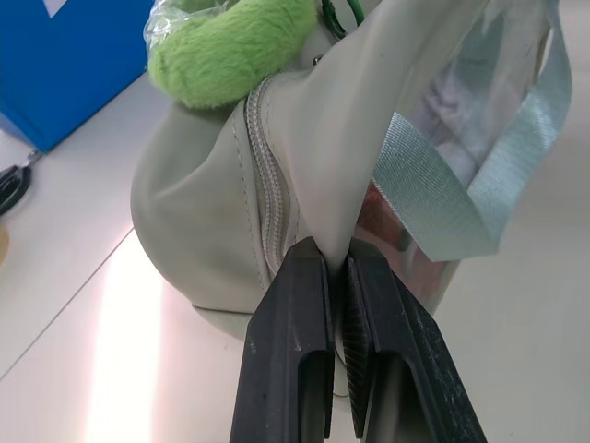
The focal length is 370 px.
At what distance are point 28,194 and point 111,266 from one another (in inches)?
6.43

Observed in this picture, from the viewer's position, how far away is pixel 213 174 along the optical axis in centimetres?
11.0

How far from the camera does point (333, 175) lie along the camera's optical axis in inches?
3.15

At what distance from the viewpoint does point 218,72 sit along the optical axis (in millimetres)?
106

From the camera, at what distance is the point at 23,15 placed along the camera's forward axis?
328 mm

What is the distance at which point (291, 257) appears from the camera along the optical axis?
82mm

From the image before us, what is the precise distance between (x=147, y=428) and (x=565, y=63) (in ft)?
0.936

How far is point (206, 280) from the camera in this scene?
0.430 feet

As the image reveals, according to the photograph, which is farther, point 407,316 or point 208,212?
point 208,212

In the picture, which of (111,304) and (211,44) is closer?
(211,44)

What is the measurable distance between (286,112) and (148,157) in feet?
0.170

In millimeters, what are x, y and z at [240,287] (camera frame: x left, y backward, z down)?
(19, -131, 23)

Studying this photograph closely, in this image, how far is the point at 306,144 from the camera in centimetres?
8.9

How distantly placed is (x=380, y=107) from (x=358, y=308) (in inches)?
1.75

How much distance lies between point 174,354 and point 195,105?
0.564 feet

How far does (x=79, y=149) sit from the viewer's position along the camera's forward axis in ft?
1.273

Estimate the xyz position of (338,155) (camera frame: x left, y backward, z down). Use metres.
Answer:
(-0.010, -0.079, -0.015)

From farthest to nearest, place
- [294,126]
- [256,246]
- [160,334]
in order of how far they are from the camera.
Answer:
[160,334] → [256,246] → [294,126]

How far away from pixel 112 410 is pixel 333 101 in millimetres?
226

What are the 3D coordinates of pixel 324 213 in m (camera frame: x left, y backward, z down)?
(-0.007, -0.084, -0.002)

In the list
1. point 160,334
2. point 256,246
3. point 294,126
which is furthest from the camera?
point 160,334

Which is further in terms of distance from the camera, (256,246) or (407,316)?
(256,246)

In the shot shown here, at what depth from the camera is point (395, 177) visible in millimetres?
101
